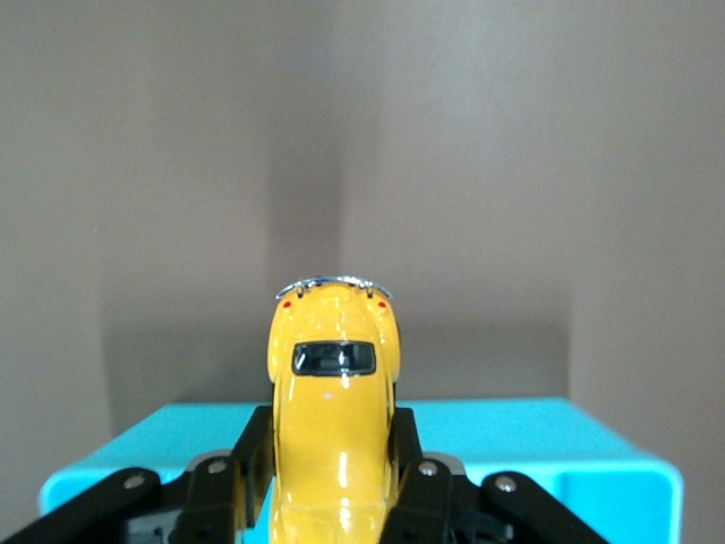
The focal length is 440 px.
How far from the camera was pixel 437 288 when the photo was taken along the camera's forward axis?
0.941ft

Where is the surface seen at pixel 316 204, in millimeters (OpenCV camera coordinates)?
(-31, -44, 279)

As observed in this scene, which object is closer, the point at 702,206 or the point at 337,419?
the point at 337,419

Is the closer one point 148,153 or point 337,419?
point 337,419

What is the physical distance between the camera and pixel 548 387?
29.7 centimetres

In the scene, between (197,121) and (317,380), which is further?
(197,121)

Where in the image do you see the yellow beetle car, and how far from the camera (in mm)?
[334, 419], 134 mm

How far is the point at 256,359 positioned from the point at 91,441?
13.3 centimetres

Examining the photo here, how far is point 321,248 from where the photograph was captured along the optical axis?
283 mm

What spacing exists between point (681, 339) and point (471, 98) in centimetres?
21.3

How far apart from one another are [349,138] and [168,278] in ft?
0.487

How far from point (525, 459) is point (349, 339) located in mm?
136

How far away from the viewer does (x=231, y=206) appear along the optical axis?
11.01 inches

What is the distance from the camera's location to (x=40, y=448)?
30.4 centimetres

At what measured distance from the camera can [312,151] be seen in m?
0.274

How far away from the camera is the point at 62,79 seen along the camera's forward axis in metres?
0.269

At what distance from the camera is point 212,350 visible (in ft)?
0.964

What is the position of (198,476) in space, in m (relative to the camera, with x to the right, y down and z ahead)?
(-0.043, 0.052, 0.113)
